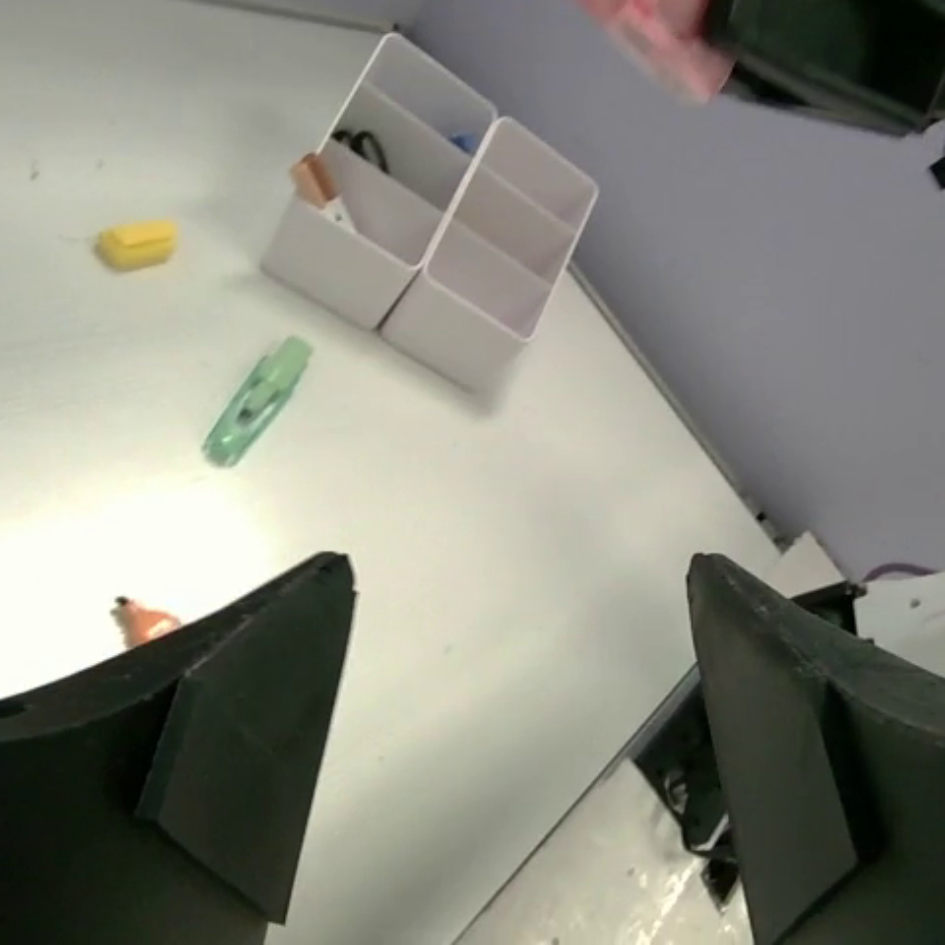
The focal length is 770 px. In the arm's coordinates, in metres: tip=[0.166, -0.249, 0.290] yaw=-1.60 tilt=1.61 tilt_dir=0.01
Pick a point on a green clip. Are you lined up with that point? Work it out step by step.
Green clip: at (270, 384)
Going straight down, the gripper lands at: (150, 885)
Error right in the picture ~ -0.026 m, after correcting for the viewing angle (in raw pixels, the point is right of the landing spot)
Error up in the picture ~ 0.276 m
Picture right, in the arm's axes = (cos(yaw), sin(yaw)) = (cos(-1.60), sin(-1.60)) = (-0.029, -1.000)
Picture up, in the arm's axes = (-sin(yaw), cos(yaw)) = (1.000, -0.029)
Move = error right * picture right + error up * picture up = -0.026 * (-0.029, -1.000) + 0.276 * (1.000, -0.029) = (0.277, 0.018) m
Target = tip + move = (0.166, -0.249) + (0.277, 0.018) = (0.443, -0.231) m
Distance to move = sqrt(0.277**2 + 0.018**2) = 0.278 m
Lined up (within 0.02 m)? 0.278 >= 0.02, so no
